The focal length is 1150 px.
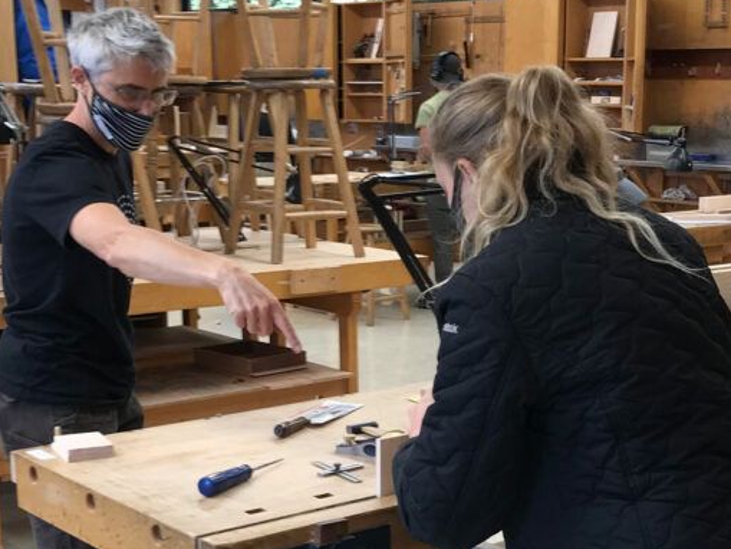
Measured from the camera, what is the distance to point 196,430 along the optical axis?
2.12 metres

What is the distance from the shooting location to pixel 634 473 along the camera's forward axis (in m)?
1.41

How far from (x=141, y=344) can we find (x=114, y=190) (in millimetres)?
2186

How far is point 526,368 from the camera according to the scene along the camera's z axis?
55.7 inches

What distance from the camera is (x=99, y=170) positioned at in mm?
2180

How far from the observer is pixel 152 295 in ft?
11.9

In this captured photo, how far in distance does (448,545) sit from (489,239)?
1.33ft

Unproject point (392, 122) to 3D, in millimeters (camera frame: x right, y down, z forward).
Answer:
(254, -1408, 10684)

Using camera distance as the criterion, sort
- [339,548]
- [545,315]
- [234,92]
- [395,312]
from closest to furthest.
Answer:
[545,315] < [339,548] < [234,92] < [395,312]

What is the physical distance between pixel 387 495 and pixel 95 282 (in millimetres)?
776

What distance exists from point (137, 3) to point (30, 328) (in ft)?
5.73

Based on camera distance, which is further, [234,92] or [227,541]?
[234,92]

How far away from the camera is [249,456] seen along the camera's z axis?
6.44 feet

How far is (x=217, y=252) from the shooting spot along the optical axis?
14.1 ft

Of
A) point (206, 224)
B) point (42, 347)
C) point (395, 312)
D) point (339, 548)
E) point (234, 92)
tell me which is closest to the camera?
point (339, 548)

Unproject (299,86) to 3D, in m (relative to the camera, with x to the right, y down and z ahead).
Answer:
(-0.22, -0.62, 3.83)

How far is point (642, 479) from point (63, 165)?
1238 millimetres

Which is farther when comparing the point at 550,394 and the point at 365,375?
the point at 365,375

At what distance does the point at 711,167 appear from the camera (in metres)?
7.86

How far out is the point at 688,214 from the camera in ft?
16.4

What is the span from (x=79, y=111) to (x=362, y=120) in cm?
935

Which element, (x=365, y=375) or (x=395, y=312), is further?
(x=395, y=312)

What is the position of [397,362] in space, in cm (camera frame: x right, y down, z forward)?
(17, 48, 619)
